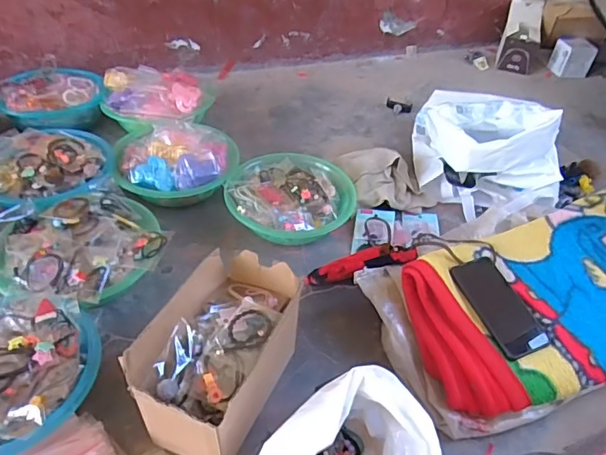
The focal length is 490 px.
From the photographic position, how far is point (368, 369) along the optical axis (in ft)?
1.933

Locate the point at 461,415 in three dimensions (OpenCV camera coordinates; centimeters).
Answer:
(21.9, 26.1, 67.0)

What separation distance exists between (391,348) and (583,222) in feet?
1.446

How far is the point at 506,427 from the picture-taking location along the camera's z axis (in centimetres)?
67.5

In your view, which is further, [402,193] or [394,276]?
[402,193]

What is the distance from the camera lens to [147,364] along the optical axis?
55.4cm

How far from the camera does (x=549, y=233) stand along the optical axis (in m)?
0.849

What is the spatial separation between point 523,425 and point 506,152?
52.7cm

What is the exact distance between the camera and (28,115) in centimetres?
106.7

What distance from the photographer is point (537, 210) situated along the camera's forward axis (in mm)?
967

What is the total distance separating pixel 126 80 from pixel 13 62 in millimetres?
296

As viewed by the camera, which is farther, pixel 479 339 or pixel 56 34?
pixel 56 34

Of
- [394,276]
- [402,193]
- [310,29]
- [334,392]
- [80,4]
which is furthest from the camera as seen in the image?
[310,29]

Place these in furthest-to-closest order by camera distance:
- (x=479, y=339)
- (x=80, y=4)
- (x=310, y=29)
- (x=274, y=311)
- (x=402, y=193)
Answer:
1. (x=310, y=29)
2. (x=80, y=4)
3. (x=402, y=193)
4. (x=479, y=339)
5. (x=274, y=311)

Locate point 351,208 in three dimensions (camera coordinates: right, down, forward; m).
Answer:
(0.094, -0.037, 0.945)

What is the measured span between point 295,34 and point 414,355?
105.2cm

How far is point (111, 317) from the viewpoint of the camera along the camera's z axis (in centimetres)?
78.9

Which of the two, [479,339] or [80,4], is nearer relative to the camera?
[479,339]

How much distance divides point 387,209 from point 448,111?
27.7cm

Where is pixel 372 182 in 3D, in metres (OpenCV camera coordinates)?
(0.144, -0.092, 1.005)

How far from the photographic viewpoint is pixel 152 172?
36.39 inches

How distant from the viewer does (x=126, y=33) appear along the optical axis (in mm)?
1264

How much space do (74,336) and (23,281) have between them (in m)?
0.136
